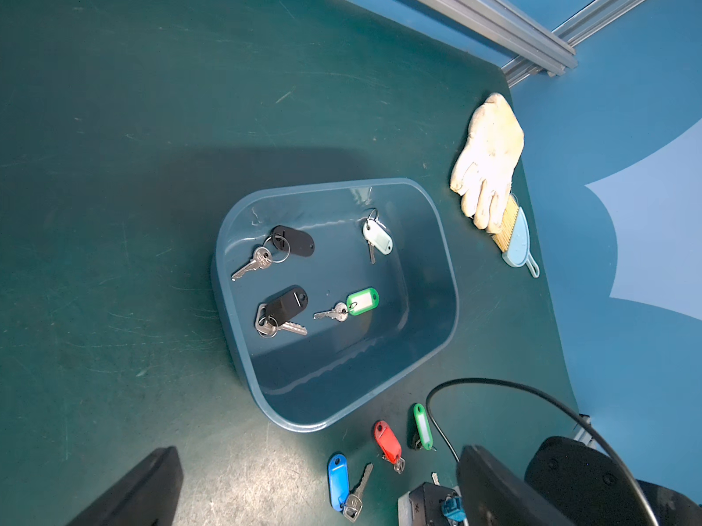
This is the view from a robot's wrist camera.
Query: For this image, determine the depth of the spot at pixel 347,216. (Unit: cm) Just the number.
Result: 32.5
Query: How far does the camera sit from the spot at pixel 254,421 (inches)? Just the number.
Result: 9.3
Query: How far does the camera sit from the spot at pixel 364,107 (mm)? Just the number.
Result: 373
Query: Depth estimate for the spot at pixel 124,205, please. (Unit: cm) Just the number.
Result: 19.9
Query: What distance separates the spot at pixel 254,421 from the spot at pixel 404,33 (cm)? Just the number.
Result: 50.6
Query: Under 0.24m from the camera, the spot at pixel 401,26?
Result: No
